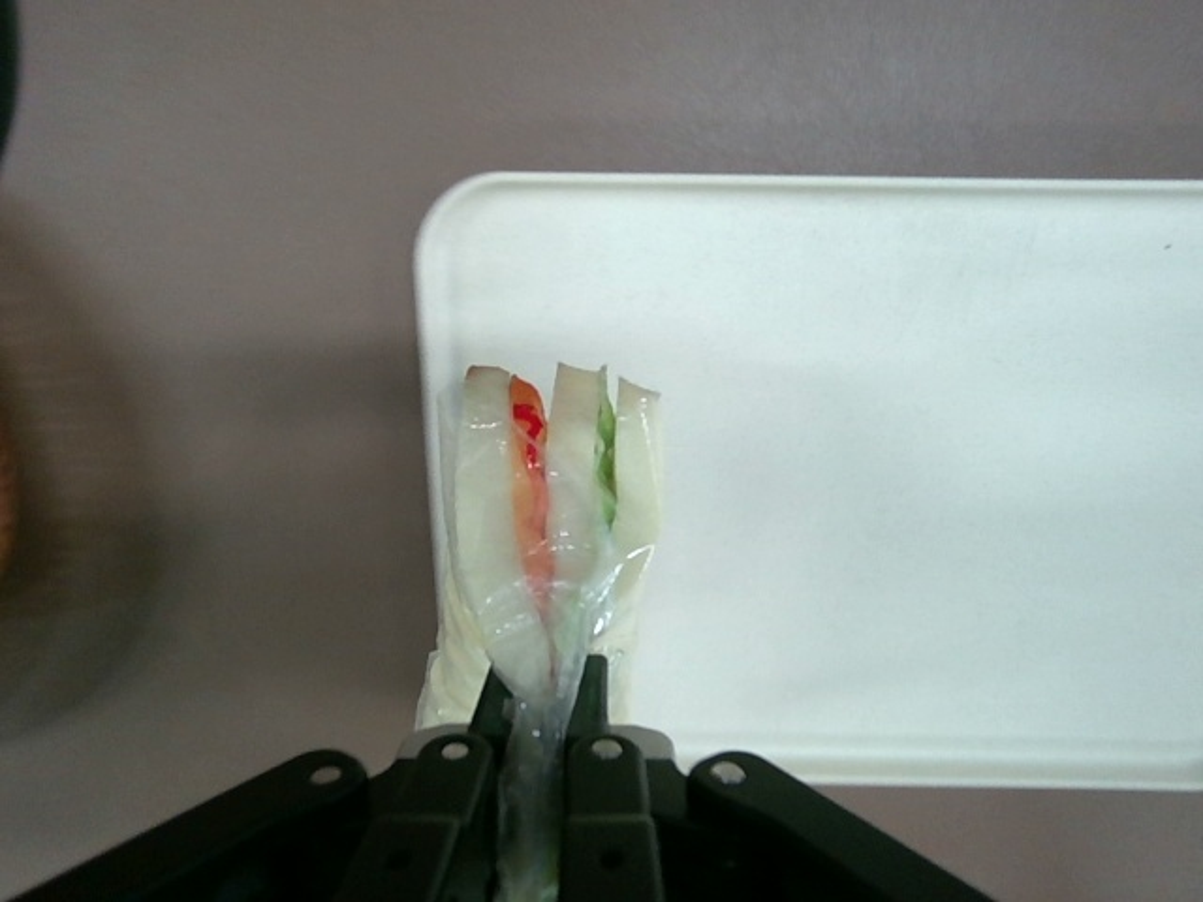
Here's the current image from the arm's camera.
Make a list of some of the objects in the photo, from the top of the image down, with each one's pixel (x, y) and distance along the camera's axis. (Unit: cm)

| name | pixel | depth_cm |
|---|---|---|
| white tray | [935, 448] | 30.3 |
| brown round object | [8, 498] | 30.5 |

